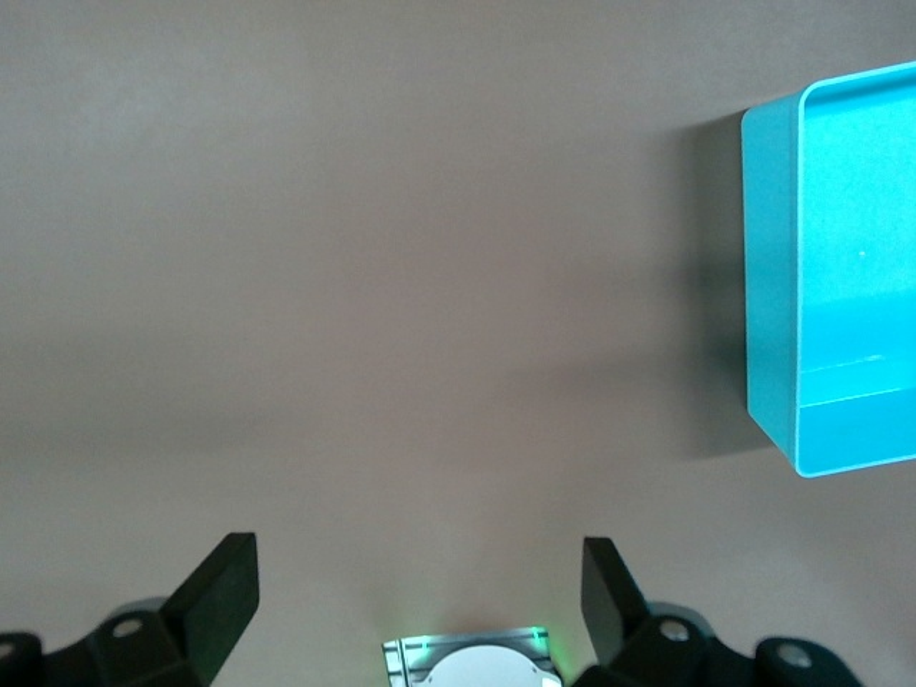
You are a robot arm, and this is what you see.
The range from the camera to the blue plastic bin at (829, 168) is 0.484 metres.
